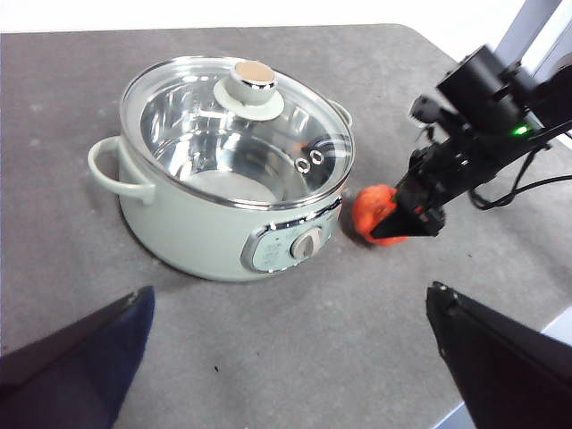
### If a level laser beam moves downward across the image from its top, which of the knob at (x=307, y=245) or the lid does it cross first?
The lid

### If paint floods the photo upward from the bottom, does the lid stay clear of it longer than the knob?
Yes

